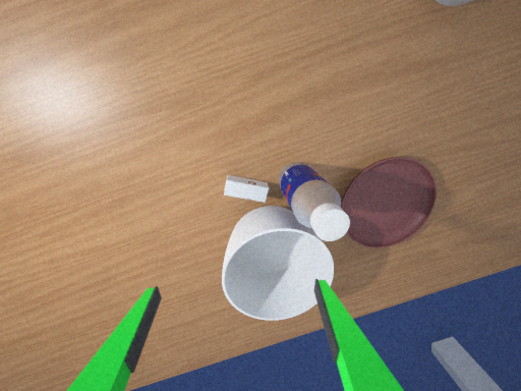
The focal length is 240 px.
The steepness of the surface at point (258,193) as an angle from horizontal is 0 deg.
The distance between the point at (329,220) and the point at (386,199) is 18.1cm.
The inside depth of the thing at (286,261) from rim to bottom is 7.3cm.
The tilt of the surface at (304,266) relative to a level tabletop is 81 deg.
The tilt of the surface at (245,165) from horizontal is 0 deg.
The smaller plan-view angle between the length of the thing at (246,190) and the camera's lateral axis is 14 deg.
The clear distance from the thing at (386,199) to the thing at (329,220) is 4.0cm.
